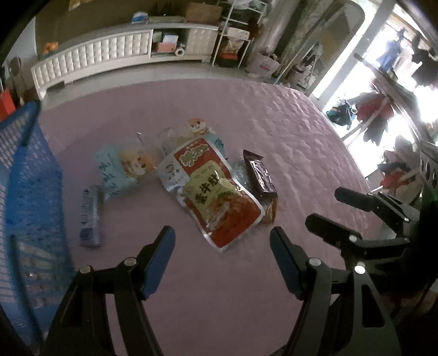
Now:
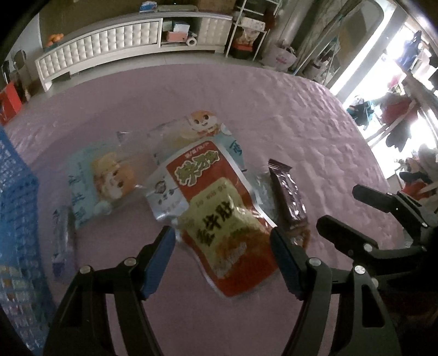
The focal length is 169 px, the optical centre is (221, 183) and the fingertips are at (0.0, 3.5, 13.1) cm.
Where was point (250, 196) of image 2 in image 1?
[229, 172]
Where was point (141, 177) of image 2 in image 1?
[156, 162]
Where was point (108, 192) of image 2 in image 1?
[134, 171]
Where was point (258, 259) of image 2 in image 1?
[238, 214]
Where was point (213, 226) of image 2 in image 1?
[206, 190]
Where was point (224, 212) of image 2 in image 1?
[213, 181]
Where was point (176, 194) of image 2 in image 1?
[181, 172]
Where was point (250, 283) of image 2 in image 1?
[234, 234]
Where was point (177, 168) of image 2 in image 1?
[181, 155]
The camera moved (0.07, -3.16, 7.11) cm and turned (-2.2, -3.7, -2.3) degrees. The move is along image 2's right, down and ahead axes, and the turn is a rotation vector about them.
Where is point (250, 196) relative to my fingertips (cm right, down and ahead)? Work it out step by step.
Match in image 1: (229, 172)
Lens distortion: small
Without the rotation = (229, 172) rotated by (2.2, 3.7, 2.3) degrees = (241, 166)
Shift in y = 166 - 196 = -30 px
Pixels from centre = 166 - 183 = -17 px
Depth = (focal length × move down - pixels from centre × move ahead) / shift = (169 × (-3.16) - (-17) × 7.11) / (-30) = (-534.04 - (-120.87)) / (-30) = -413.17 / (-30) = 13.8 cm
Right of the camera = (x - centre x) × depth / focal length = (250 - 221) × 13.8 / 169 = 2.4 cm
Down from the camera = (y - centre y) × depth / focal length = (196 - 183) × 13.8 / 169 = 1.1 cm
From the fingertips = (right, down, depth) - fingertips = (2.4, 1.1, 13.8) - (0.0, 3.5, 13.1) = (2.4, -2.4, 0.7) cm
Would closing now pinch that exact spot? no
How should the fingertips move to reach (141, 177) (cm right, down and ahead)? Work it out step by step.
Match in image 1: (156, 162)
Lens distortion: small
Without the rotation = (156, 162) rotated by (2.2, 3.7, 2.3) degrees = (169, 154)
Shift in x = 169 - 141 = 28 px
Pixels from centre = 169 - 221 = -52 px
Depth = (focal length × move right - pixels from centre × move ahead) / shift = (169 × 0.07 - (-52) × 7.11) / 28 = (11.83 - (-369.72)) / 28 = 381.55 / 28 = 13.6 cm
Right of the camera ≈ -7.0 cm
Down from the camera ≈ -0.5 cm
From the fingertips = (right, down, depth) - fingertips = (-7.0, -0.5, 13.6) - (0.0, 3.5, 13.1) = (-7.0, -4.0, 0.5) cm
Would closing now pinch that exact spot? no
